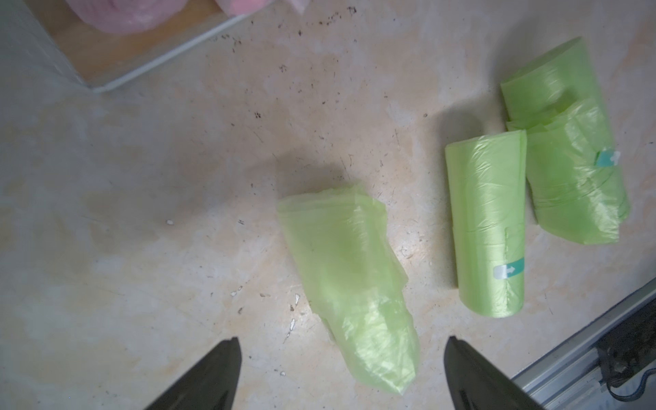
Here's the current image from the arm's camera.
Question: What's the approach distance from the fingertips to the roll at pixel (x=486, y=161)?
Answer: 90 mm

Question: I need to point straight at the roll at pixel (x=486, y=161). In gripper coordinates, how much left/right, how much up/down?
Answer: 100 mm right and 50 mm up

